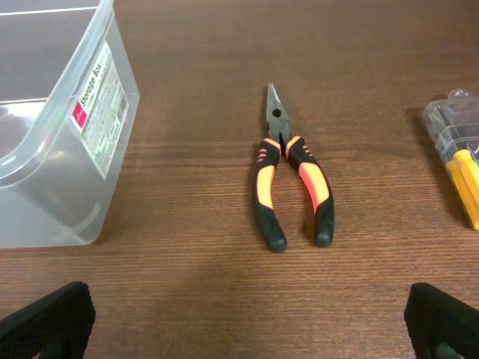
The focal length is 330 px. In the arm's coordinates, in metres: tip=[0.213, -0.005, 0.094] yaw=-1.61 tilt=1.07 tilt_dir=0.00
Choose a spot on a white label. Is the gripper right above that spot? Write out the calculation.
White label: at (94, 106)
Going straight down, the gripper lands at: (260, 358)
Gap right in the image: about -0.104 m
Gap up in the image: about 0.137 m
Image right, in the arm's axes = (cos(yaw), sin(yaw)) = (cos(-1.61), sin(-1.61)) = (-0.039, -0.999)
Image up, in the arm's axes = (-sin(yaw), cos(yaw)) = (0.999, -0.039)
Move = gap right * image right + gap up * image up = -0.104 * (-0.039, -0.999) + 0.137 * (0.999, -0.039) = (0.141, 0.099) m
New position = tip + move = (0.213, -0.005) + (0.141, 0.099) = (0.354, 0.094) m
Length of the move = sqrt(0.141^2 + 0.099^2) = 0.172 m
Lined up (within 0.02 m)? 0.172 >= 0.02, so no
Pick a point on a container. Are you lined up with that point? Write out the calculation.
Container: at (19, 151)
Going straight down, the gripper lands at: (260, 358)
Gap right in the image: about -0.113 m
Gap up in the image: about 0.076 m
Image right, in the arm's axes = (cos(yaw), sin(yaw)) = (cos(-1.61), sin(-1.61)) = (-0.039, -0.999)
Image up, in the arm's axes = (-sin(yaw), cos(yaw)) = (0.999, -0.039)
Move = gap right * image right + gap up * image up = -0.113 * (-0.039, -0.999) + 0.076 * (0.999, -0.039) = (0.080, 0.110) m
New position = tip + move = (0.213, -0.005) + (0.080, 0.110) = (0.293, 0.105) m
Length of the move = sqrt(0.080^2 + 0.110^2) = 0.136 m
Lined up (within 0.02 m)? 0.136 >= 0.02, so no
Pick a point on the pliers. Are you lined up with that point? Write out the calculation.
Pliers: at (312, 182)
Going straight down, the gripper lands at: (260, 358)
Gap right in the image: about 0.038 m
Gap up in the image: about 0.106 m
Image right, in the arm's axes = (cos(yaw), sin(yaw)) = (cos(-1.61), sin(-1.61)) = (-0.039, -0.999)
Image up, in the arm's axes = (-sin(yaw), cos(yaw)) = (0.999, -0.039)
Move = gap right * image right + gap up * image up = 0.038 * (-0.039, -0.999) + 0.106 * (0.999, -0.039) = (0.104, -0.042) m
New position = tip + move = (0.213, -0.005) + (0.104, -0.042) = (0.317, -0.047) m
Length of the move = sqrt(0.104^2 + (-0.042)^2) = 0.112 m
Lined up (within 0.02 m)? 0.112 >= 0.02, so no
